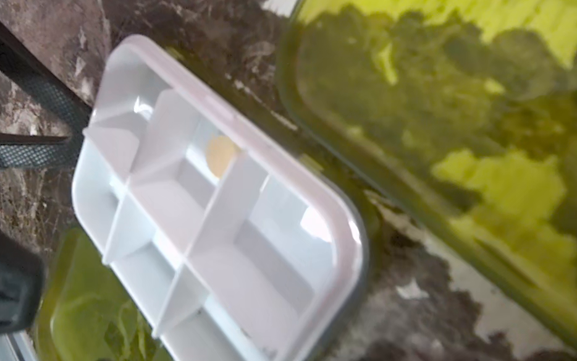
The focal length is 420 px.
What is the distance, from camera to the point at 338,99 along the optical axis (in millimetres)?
97

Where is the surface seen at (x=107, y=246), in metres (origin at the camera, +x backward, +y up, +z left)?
(-0.120, -0.019, 0.055)

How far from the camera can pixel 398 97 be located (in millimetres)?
91

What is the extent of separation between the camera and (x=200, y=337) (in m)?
0.115

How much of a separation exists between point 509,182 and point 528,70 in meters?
0.019

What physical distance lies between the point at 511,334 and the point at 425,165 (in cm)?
3.3

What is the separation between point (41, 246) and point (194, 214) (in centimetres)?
12.2

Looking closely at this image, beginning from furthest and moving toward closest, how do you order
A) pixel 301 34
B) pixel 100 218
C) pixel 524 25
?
pixel 100 218 → pixel 301 34 → pixel 524 25

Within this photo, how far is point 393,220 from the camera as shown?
96 millimetres

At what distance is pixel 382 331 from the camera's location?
10.1 cm

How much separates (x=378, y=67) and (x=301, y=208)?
0.111 ft

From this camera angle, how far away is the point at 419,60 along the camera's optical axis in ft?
0.289

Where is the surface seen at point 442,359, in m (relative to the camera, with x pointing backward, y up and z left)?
(-0.095, -0.034, -0.031)

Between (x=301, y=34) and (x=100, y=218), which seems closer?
(x=301, y=34)

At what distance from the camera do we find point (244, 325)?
0.098m

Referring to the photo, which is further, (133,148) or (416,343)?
(133,148)

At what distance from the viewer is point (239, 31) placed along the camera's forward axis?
0.368 ft

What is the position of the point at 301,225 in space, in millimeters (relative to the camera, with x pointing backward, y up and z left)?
(-100, -10, -2)

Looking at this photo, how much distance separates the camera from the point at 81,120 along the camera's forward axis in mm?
137

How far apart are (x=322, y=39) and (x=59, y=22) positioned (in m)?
0.127

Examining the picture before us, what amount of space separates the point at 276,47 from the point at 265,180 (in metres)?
0.032

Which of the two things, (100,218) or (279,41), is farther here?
(100,218)

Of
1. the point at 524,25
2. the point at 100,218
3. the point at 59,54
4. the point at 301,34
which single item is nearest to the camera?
the point at 524,25
